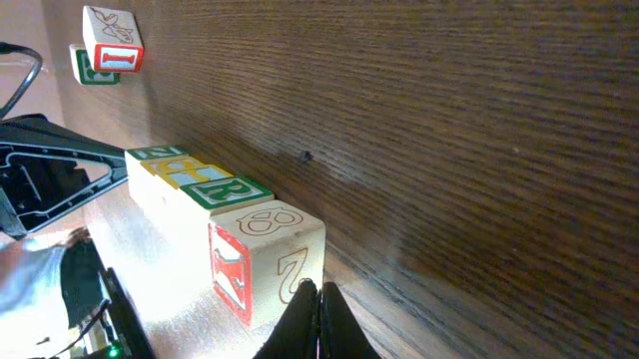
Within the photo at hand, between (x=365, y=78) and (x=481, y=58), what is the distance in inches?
1.22

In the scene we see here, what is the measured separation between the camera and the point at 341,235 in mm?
109

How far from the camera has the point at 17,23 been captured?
2.255ft

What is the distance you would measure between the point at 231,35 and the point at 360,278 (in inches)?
4.44

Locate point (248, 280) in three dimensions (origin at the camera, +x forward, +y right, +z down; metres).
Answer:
(0.100, -0.021, 0.032)

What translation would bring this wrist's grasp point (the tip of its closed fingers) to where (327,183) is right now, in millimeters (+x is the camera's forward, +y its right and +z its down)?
(15, 4, -33)

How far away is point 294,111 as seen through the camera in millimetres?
116

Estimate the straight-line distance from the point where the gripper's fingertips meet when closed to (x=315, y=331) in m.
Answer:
0.02

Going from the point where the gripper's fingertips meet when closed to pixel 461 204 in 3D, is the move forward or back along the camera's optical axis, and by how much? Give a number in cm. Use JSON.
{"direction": "back", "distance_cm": 1.9}

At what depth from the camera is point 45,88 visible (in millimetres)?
738

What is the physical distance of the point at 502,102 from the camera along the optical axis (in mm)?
65

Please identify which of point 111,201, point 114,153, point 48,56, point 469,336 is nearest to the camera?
point 469,336

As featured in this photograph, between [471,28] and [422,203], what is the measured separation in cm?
4.2

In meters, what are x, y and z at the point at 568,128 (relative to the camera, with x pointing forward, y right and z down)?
(0.058, 0.045, -0.009)

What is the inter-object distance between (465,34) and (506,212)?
3.9 centimetres

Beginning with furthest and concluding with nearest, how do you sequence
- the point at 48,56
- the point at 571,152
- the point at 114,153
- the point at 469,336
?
the point at 48,56 → the point at 114,153 → the point at 469,336 → the point at 571,152

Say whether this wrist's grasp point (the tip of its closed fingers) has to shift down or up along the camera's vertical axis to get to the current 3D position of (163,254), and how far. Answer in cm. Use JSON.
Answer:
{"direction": "down", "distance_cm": 3.4}

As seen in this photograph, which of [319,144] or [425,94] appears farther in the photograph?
[319,144]

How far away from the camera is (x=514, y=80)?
0.207ft

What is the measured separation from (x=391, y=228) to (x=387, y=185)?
0.01m

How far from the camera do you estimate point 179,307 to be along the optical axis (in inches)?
11.04

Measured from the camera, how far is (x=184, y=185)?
13.7 centimetres

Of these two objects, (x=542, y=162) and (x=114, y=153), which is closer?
(x=542, y=162)

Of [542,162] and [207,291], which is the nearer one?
[542,162]

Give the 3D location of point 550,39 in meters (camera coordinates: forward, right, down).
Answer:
(0.058, 0.042, -0.025)

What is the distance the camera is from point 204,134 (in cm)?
17.8

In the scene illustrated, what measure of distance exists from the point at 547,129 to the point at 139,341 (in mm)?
544
